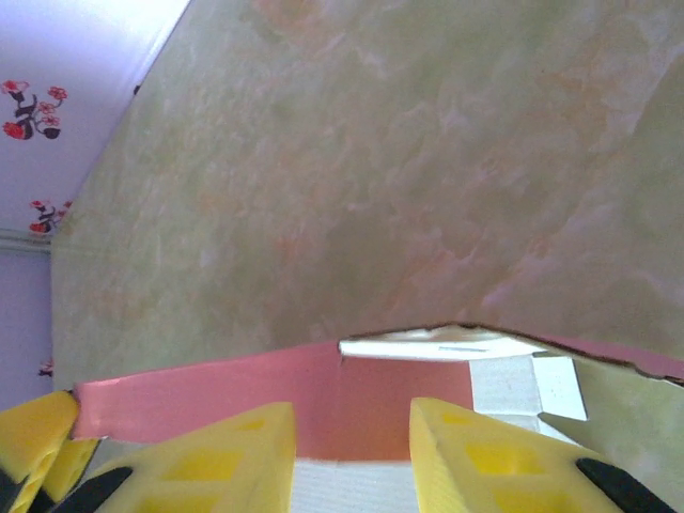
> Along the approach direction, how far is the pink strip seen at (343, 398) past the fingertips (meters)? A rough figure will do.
approximately 0.03 meters
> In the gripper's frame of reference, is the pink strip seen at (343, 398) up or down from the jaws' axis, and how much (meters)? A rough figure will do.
0.02 meters down
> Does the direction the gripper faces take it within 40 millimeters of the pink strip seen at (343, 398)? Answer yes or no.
yes
